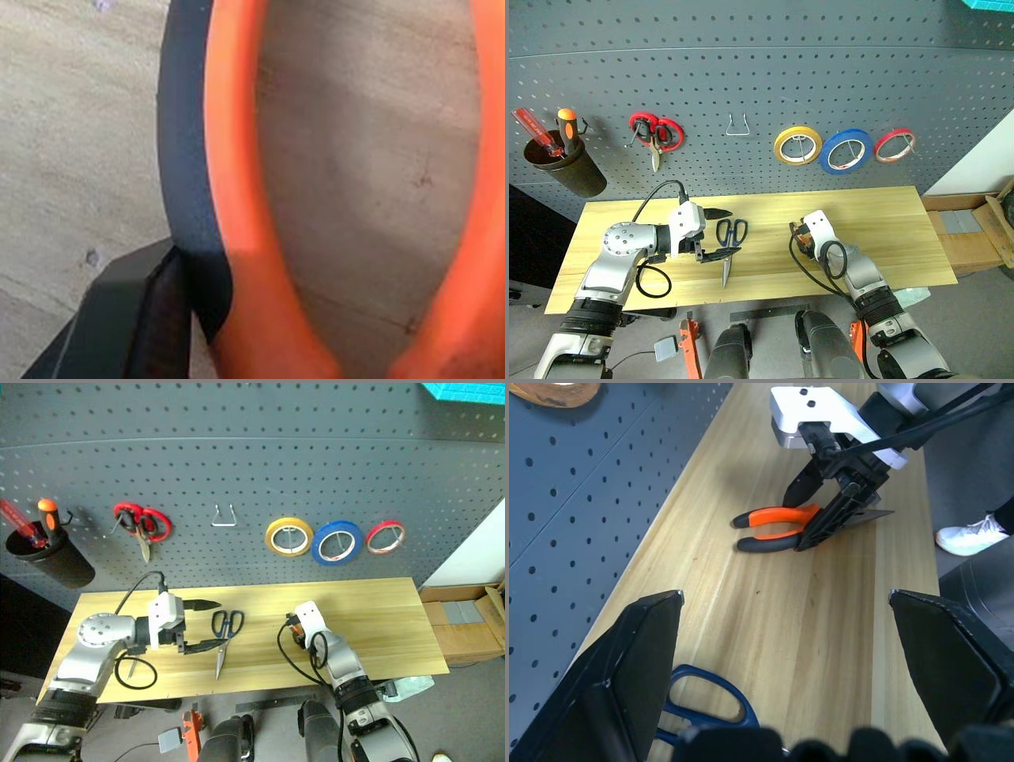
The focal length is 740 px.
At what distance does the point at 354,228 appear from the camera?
0.358 ft

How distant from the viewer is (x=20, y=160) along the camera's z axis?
4.56 inches

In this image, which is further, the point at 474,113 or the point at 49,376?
the point at 474,113

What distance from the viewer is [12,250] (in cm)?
11.3

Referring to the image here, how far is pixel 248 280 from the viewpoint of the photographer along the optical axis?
8.8 centimetres

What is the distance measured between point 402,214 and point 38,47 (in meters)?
0.06

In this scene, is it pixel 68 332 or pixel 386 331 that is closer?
pixel 68 332

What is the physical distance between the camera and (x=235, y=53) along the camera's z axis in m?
0.09

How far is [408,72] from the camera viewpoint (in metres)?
0.11

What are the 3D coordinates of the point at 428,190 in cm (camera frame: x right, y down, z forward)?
(2.6, 0.0, 10.9)

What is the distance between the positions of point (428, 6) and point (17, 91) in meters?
0.07

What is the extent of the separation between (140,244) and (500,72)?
0.06 metres

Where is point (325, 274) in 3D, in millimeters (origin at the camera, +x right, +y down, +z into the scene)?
(11, 13, 109)

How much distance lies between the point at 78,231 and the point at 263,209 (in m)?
0.04

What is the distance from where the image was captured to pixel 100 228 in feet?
0.37

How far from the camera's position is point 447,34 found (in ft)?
0.37

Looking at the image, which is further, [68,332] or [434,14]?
[434,14]

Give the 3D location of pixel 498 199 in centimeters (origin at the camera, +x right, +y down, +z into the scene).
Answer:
(3.0, 0.1, 9.0)

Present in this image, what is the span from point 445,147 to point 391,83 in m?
0.01

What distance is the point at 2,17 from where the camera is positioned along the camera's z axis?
4.75 inches

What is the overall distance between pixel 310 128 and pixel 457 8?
30 millimetres
